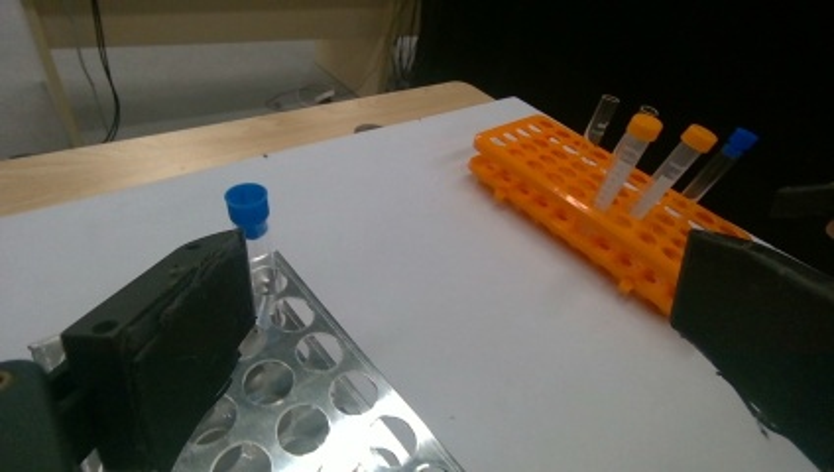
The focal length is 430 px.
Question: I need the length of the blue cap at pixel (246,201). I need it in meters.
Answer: About 0.02 meters.

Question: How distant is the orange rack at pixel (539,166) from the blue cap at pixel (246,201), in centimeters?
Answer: About 30 centimeters.

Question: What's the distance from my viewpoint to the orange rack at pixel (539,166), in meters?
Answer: About 0.40 meters.

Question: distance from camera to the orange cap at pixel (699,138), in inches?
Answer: About 12 inches.

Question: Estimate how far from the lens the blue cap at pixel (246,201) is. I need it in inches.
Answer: About 6 inches.

